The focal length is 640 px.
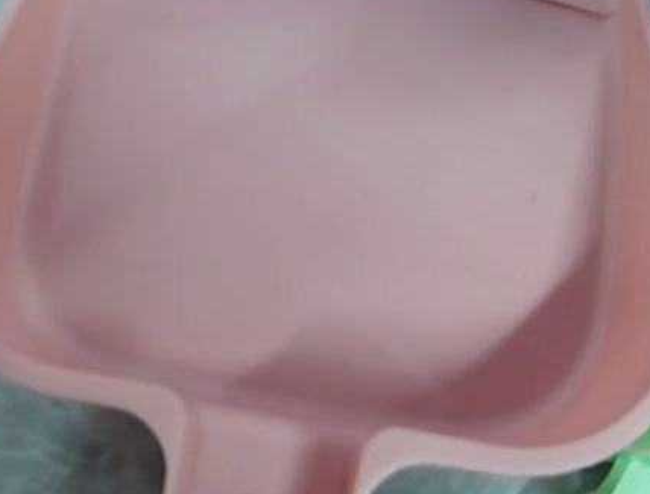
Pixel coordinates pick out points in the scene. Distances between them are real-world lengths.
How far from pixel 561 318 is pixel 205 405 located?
7.4 cm

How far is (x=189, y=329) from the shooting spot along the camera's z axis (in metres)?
0.118

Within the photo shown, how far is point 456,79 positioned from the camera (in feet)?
0.444

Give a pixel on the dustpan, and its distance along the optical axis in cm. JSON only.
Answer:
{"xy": [330, 190], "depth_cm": 12.7}

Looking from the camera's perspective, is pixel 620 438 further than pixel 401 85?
No

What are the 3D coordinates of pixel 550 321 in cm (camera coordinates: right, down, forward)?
(4.5, 1.4, 12.1)

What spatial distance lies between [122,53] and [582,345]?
116 mm

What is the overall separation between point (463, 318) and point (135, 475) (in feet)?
0.226

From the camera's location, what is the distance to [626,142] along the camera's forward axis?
0.132 meters

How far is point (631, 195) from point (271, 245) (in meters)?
0.078

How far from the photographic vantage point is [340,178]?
0.418 ft

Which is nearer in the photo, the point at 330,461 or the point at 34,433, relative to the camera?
the point at 330,461

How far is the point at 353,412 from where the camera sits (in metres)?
0.115

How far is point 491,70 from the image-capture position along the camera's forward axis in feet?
0.448

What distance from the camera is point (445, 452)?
0.080 m

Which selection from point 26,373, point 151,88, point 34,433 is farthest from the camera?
point 151,88

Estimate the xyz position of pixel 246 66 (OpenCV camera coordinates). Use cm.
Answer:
(-1.6, -3.9, 13.4)

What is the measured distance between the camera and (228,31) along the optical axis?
136 millimetres
